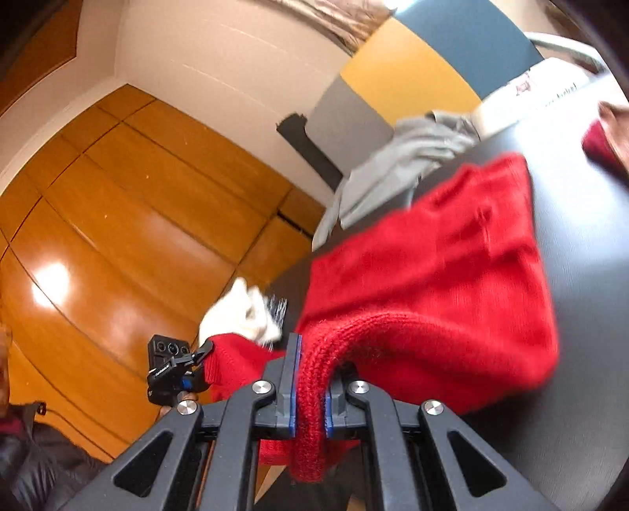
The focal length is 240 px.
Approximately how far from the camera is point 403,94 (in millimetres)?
666

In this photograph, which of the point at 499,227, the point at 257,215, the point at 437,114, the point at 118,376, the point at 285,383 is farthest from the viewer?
the point at 257,215

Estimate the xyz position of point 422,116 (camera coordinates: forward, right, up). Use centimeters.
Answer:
(65.3, 40.1, 56.1)

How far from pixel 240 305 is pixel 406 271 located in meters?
0.450

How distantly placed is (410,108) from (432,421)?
3.236ft

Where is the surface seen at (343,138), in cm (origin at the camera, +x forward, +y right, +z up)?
(97.1, 15.4, 61.8)

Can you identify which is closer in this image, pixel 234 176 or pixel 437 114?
pixel 437 114

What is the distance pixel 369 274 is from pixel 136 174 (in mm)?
1449

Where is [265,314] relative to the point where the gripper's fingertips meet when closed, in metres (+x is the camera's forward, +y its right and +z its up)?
(0.482, -0.115, -0.068)

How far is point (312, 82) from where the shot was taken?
0.982 m

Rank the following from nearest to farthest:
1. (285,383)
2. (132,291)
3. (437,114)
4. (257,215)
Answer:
1. (285,383)
2. (437,114)
3. (132,291)
4. (257,215)

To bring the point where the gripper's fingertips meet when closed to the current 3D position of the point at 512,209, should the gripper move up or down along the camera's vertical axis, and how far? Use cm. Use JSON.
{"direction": "up", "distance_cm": 10.3}

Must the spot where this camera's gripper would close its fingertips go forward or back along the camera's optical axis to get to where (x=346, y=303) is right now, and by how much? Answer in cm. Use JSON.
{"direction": "forward", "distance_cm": 22.3}

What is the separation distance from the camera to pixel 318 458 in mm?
75

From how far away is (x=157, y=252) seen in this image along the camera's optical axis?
1.048 meters

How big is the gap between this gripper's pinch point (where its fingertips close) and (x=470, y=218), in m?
0.223

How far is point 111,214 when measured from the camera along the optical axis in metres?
0.940

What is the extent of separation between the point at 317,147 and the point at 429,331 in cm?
125.6

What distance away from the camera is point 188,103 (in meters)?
1.257

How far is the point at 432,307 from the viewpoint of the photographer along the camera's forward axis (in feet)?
0.733

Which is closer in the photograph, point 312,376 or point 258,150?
point 312,376

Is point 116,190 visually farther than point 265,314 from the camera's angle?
Yes

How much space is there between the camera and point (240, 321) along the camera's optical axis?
552 millimetres

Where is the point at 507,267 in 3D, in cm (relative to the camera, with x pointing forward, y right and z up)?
(16.2, 17.7, 0.5)

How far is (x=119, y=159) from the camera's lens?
1013mm

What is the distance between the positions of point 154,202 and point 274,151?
84.0cm

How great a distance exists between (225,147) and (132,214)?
0.791m
